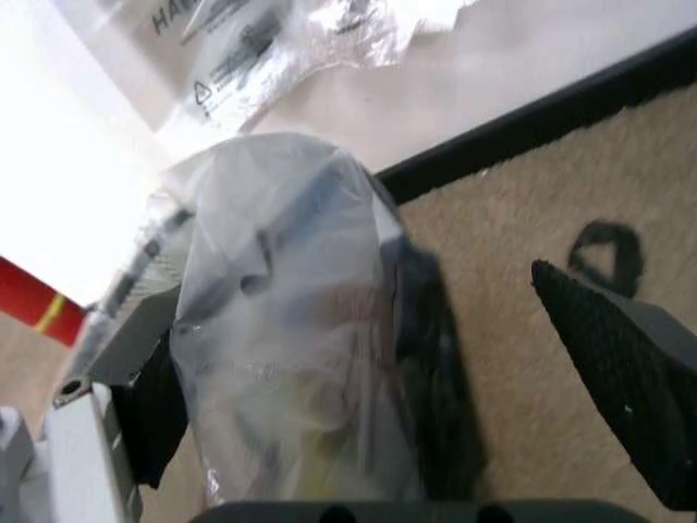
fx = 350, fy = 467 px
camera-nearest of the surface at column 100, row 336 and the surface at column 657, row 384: surface at column 657, row 384
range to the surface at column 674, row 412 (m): 0.07
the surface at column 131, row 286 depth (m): 0.21
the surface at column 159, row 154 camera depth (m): 0.50
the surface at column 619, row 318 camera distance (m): 0.08
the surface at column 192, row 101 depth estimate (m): 0.38
